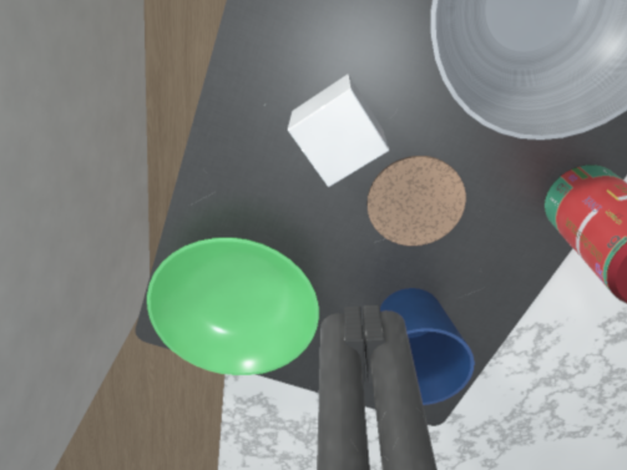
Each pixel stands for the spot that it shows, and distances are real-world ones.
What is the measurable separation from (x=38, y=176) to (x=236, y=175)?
49.0 centimetres

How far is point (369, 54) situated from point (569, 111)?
0.16 m

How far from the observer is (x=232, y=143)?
42.4cm

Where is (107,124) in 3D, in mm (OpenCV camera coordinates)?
(-416, -228, 1005)

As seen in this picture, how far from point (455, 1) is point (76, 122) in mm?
737

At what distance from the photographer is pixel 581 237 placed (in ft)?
1.22

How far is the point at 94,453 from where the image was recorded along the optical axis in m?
1.86

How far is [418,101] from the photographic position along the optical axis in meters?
0.40

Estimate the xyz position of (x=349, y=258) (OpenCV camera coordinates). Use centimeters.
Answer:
(3.6, 2.2, 47.7)

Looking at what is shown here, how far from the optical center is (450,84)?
1.085ft

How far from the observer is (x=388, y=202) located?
17.40 inches

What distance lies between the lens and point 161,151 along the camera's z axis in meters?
1.27

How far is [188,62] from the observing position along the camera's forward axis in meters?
1.16
